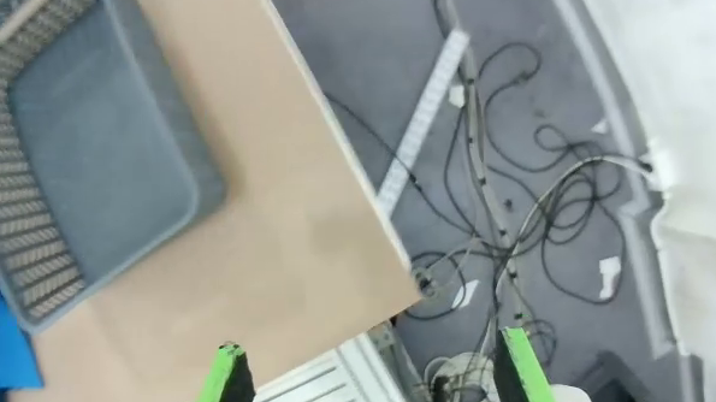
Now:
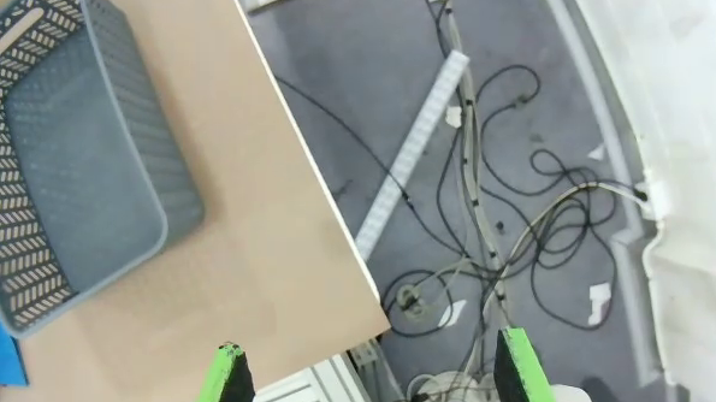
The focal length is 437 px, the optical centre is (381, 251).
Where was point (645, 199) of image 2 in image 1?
[650, 170]
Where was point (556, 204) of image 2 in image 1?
[562, 179]
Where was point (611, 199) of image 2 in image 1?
[617, 171]
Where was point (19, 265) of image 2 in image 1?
[31, 258]
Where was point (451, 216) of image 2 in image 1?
[459, 195]
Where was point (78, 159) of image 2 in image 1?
[89, 144]
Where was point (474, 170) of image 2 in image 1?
[480, 148]
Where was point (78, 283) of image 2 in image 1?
[93, 272]
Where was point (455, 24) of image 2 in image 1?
[453, 5]
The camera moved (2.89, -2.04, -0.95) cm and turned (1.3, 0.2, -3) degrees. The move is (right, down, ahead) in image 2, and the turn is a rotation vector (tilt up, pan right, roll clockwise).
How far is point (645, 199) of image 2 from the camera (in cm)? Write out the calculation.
In image 1: (650, 170)
Lens distortion: too large to triangulate
Estimated depth ≈ 131.8 cm
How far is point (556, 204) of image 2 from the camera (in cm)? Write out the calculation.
In image 1: (562, 179)
Lens distortion: too large to triangulate
Estimated depth ≈ 140.3 cm
